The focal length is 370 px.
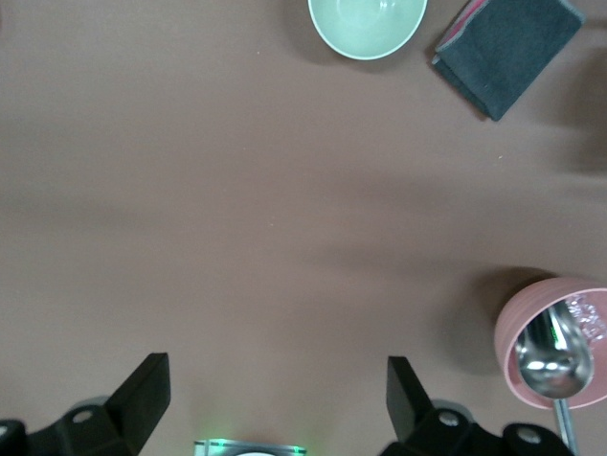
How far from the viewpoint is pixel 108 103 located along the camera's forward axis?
0.441 metres

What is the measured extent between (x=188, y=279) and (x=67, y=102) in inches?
10.47

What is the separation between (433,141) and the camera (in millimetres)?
470

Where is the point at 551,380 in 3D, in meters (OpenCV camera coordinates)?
(0.352, 0.216, 0.516)

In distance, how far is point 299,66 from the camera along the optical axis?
0.433 metres

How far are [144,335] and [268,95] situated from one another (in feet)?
1.296

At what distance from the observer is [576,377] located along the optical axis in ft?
1.672

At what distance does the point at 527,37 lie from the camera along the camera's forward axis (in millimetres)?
418

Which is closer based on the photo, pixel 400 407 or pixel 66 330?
pixel 400 407

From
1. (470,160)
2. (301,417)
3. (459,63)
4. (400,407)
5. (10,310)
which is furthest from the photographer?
(301,417)

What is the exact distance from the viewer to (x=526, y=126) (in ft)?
1.534

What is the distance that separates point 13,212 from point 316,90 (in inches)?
16.61

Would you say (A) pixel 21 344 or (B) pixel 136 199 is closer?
(B) pixel 136 199

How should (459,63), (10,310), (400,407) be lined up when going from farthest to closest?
(10,310) > (459,63) > (400,407)

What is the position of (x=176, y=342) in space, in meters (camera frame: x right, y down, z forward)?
(-0.194, 0.175, 0.563)

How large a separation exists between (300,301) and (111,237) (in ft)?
0.905

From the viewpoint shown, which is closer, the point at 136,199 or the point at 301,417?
the point at 136,199

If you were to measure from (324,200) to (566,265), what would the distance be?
0.376 m

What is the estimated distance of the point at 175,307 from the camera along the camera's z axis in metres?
0.542

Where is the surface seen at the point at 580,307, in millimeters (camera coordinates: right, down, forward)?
(387, 110, 510)

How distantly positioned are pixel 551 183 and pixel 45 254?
69.7cm

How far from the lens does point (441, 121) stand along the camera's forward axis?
1.515 feet

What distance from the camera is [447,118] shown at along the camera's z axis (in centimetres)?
46.1
